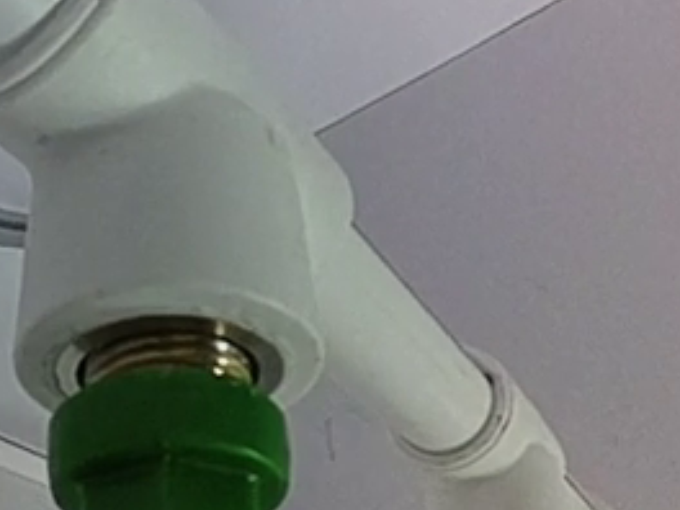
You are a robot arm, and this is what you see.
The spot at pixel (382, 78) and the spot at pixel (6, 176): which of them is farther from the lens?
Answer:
the spot at pixel (382, 78)
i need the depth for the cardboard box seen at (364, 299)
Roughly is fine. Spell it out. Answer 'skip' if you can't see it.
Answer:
skip
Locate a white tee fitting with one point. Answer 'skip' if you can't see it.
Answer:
(173, 245)
